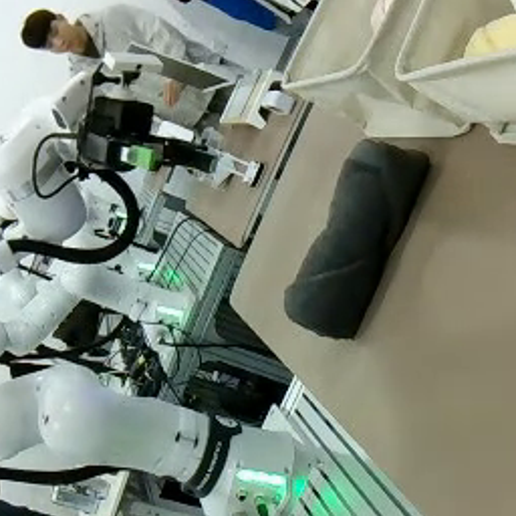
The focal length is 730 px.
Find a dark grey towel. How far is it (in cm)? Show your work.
Pixel: (383, 178)
Edge pixels: (313, 331), (395, 148)
Span in pixels = √((395 - 313)² + (331 - 148)²) = 201 px
True span ≈ 20.7 cm
Depth = focal length · true span / span in pixels = 730 · 20.7 / 201 = 75.2 cm
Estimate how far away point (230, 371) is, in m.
2.455
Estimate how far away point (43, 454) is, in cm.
95.8
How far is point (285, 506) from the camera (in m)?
1.078
